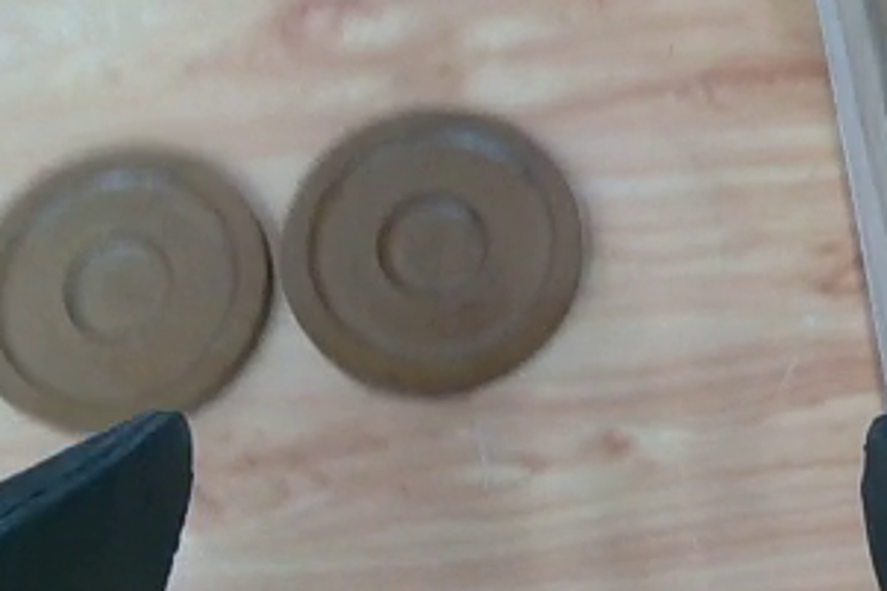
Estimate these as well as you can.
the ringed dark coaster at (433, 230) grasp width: 4.3 inches
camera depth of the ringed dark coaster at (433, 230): 16.4 inches
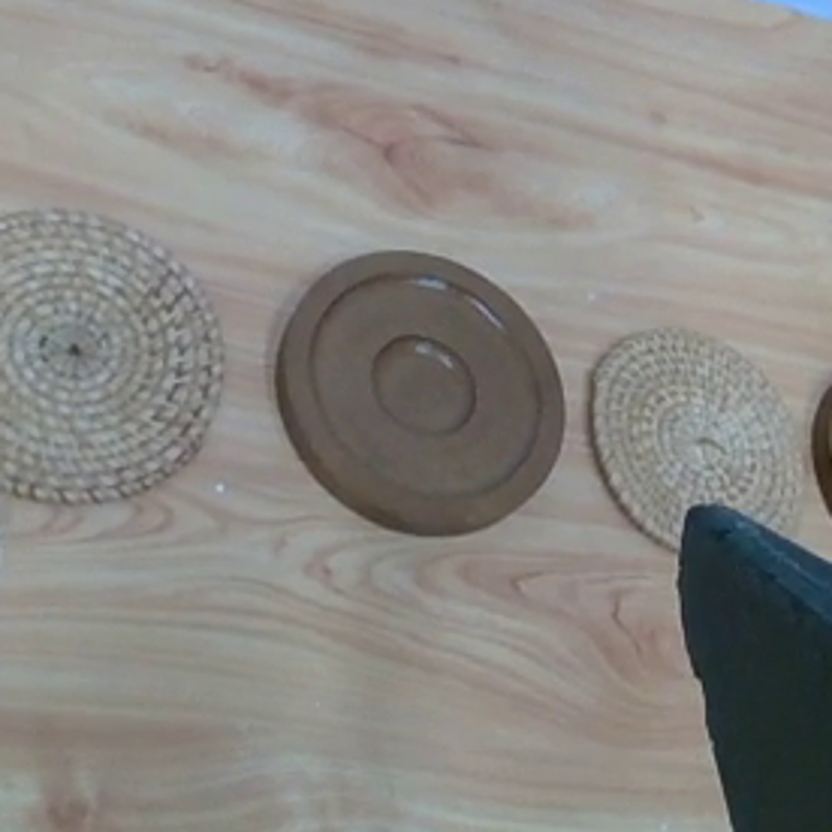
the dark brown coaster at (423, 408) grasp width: 4.3 inches
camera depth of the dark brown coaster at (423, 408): 16.8 inches
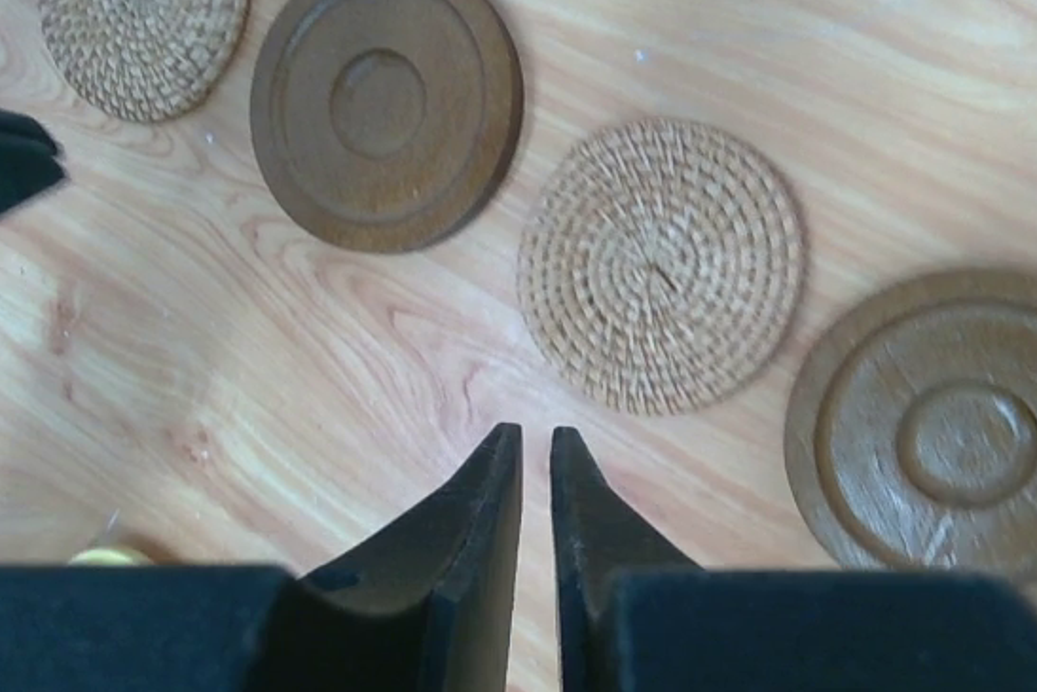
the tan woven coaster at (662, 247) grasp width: 3.7 inches
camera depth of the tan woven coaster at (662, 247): 9.9 inches
